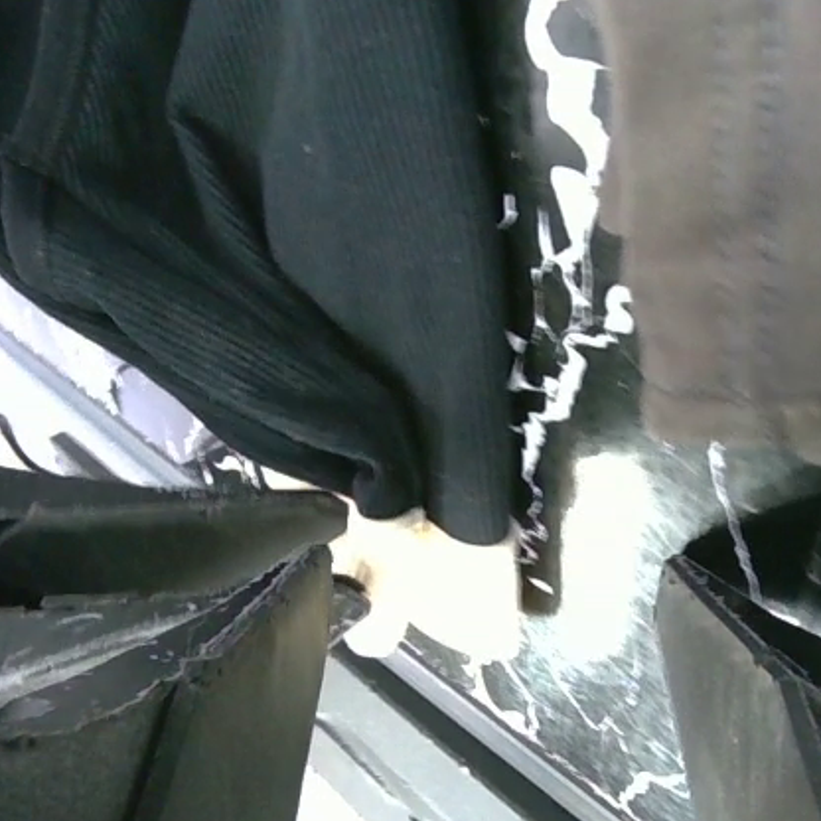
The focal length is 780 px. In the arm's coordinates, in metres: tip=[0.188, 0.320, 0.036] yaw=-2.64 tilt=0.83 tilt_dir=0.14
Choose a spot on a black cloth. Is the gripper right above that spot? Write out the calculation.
Black cloth: at (237, 182)
Going straight down, the gripper lands at: (572, 512)
Error right in the image ≈ -0.074 m
Error up in the image ≈ 0.059 m
Image right, in the arm's axes = (cos(yaw), sin(yaw)) = (cos(-2.64), sin(-2.64)) = (-0.877, -0.481)
Image up, in the arm's axes = (-sin(yaw), cos(yaw)) = (0.481, -0.877)
Move = error right · image right + error up · image up = -0.074 · (-0.877, -0.481) + 0.059 · (0.481, -0.877) = (0.093, -0.016) m
Target = tip + move = (0.188, 0.320) + (0.093, -0.016) = (0.281, 0.304) m
Distance to move = √(0.093² + (-0.016)²) = 0.094 m
Lined up (within 0.02 m)? 0.094 ≥ 0.02, so no
